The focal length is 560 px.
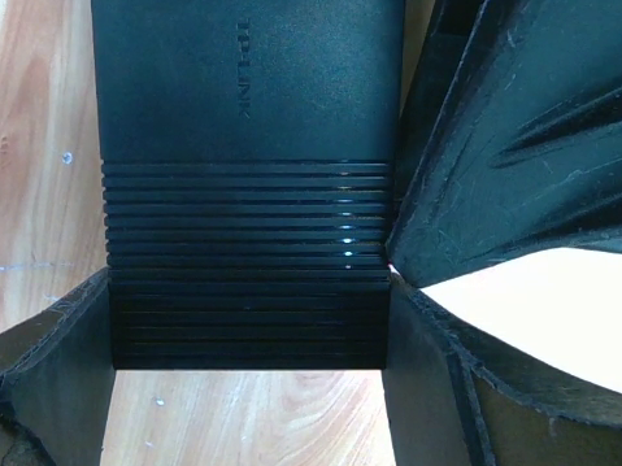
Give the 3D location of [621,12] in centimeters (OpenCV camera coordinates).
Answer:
(4.6, -3.3, 8.7)

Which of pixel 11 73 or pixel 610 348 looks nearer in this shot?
pixel 11 73

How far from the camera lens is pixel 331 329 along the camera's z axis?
0.432 ft

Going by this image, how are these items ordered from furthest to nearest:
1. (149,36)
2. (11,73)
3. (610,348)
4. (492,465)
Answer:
(610,348), (11,73), (149,36), (492,465)

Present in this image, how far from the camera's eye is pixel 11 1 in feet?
0.421

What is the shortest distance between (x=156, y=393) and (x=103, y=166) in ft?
0.253

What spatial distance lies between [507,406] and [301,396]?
10.5cm

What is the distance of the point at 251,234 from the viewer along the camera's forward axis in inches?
4.91

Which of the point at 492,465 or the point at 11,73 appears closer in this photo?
the point at 492,465

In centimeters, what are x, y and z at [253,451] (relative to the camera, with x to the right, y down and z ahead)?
(-1.8, 6.8, 17.5)

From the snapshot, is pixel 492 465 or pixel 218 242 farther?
pixel 218 242

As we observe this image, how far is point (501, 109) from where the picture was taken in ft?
0.323

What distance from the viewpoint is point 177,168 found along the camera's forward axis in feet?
0.392

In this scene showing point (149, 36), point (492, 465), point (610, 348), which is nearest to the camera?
point (492, 465)

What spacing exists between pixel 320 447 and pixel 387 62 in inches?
4.73

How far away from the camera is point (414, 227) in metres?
0.117

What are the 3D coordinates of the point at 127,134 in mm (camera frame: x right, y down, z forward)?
(-39, -21, 117)

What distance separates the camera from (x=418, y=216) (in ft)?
0.378

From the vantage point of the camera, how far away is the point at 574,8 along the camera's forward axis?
8.7 centimetres

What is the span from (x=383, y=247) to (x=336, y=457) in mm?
86

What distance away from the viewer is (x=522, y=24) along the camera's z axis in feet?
0.281

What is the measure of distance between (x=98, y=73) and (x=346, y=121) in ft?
0.176
